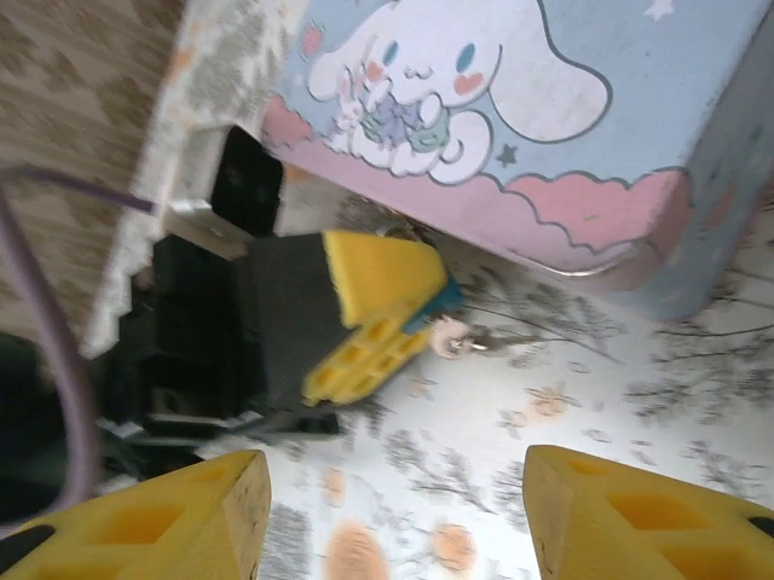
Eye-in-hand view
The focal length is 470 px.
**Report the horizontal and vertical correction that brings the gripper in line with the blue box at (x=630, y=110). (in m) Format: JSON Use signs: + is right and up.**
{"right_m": 0.048, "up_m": 0.064}

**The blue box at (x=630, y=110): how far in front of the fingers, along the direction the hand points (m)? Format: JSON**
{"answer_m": 0.032}

